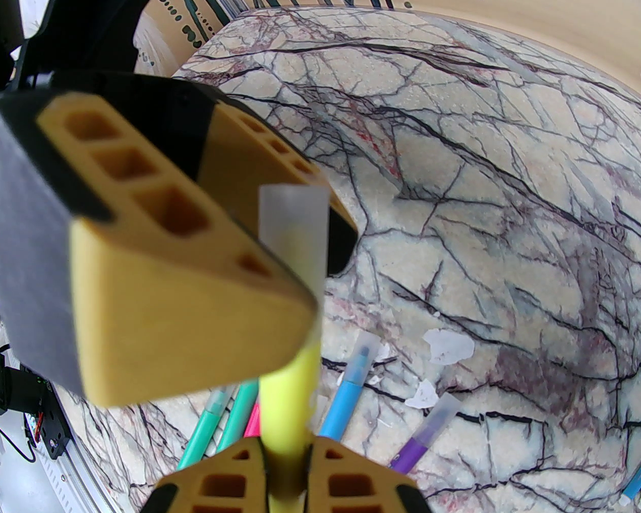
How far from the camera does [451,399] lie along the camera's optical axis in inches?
7.63

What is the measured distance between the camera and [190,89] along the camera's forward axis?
0.10m

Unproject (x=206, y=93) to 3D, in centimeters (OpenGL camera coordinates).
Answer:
(-3.6, 5.4, -9.8)

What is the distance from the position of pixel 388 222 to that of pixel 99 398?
0.791 ft

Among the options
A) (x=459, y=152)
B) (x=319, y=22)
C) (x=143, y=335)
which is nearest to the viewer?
(x=143, y=335)

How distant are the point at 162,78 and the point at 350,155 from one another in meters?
0.22

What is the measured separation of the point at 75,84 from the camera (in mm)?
60

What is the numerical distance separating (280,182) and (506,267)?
0.619ft

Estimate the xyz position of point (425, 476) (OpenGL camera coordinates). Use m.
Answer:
(0.073, -0.142, -0.179)

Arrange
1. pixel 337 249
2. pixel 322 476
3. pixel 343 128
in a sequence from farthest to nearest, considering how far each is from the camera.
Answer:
pixel 343 128 → pixel 337 249 → pixel 322 476

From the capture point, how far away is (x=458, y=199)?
9.77 inches

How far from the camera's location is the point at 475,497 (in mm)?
160

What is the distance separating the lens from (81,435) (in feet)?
0.92

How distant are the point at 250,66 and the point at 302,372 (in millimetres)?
470

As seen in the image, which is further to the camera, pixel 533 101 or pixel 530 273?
pixel 533 101

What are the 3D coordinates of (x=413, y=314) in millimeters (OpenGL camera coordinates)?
(65, -39, -227)

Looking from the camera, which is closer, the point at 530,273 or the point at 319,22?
the point at 530,273

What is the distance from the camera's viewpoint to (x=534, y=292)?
0.20 metres

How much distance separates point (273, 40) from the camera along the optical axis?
44.0 cm

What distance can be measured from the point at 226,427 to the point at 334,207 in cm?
20.1

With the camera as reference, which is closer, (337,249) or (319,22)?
(337,249)

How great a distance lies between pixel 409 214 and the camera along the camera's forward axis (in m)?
0.26

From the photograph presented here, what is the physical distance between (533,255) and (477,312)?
0.203 ft
